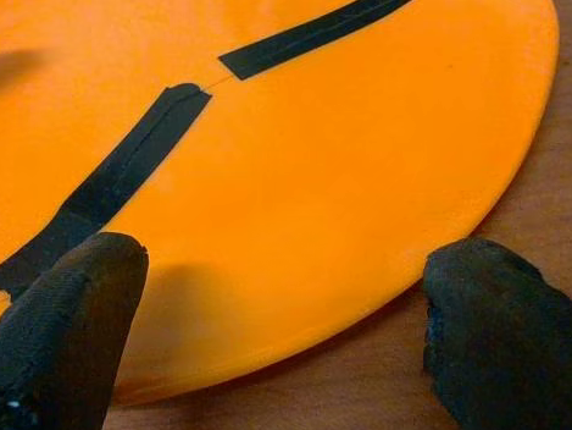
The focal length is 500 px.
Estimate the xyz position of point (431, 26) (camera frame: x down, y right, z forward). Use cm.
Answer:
(-6.4, 4.9, 16.9)

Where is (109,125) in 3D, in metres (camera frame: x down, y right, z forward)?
(-0.030, -0.059, 0.158)

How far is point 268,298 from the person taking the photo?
4.36 inches

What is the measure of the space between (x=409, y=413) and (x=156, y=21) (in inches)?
6.43

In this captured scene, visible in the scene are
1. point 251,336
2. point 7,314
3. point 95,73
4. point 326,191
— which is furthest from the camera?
point 95,73

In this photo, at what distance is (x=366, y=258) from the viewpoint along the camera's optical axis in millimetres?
116

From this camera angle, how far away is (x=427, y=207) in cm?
12.5

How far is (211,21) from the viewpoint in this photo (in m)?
0.18

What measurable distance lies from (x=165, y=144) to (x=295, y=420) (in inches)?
3.50

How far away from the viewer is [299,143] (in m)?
0.14

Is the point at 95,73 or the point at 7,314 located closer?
the point at 7,314

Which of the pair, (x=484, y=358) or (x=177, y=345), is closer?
(x=484, y=358)

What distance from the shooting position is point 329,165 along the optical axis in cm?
13.8

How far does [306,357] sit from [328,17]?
4.96 inches

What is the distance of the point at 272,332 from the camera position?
4.13 inches

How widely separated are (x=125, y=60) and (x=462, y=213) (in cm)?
12.9

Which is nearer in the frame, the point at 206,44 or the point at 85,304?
the point at 85,304

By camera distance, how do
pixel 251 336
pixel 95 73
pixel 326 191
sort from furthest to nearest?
1. pixel 95 73
2. pixel 326 191
3. pixel 251 336

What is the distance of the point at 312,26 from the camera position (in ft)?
0.58

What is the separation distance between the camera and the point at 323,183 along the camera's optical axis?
0.440ft

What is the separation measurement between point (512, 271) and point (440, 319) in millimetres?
16

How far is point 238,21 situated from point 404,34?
2.41 inches

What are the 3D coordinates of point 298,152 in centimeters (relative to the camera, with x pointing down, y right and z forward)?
(-1.8, 0.3, 14.3)
